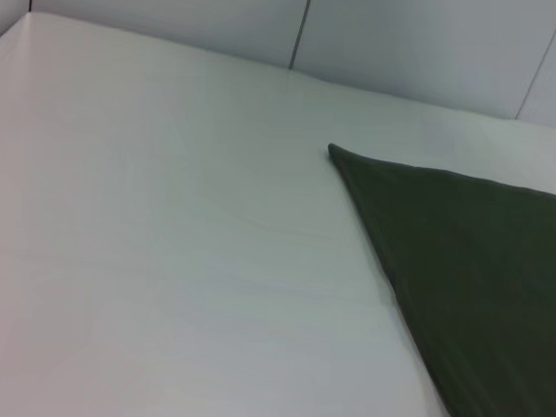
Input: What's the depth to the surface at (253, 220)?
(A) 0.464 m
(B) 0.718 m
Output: A
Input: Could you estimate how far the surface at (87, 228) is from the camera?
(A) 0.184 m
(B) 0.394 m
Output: B
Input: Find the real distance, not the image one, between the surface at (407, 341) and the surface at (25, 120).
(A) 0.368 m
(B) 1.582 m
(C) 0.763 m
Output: A
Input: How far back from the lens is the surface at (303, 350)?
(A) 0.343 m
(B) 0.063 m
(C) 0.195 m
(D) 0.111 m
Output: A
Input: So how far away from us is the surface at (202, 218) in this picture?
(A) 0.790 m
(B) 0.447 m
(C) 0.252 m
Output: B
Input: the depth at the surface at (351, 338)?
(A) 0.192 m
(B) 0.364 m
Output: B
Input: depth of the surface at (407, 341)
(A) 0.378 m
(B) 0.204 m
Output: A
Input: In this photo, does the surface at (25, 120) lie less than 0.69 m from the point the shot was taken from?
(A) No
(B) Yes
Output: B
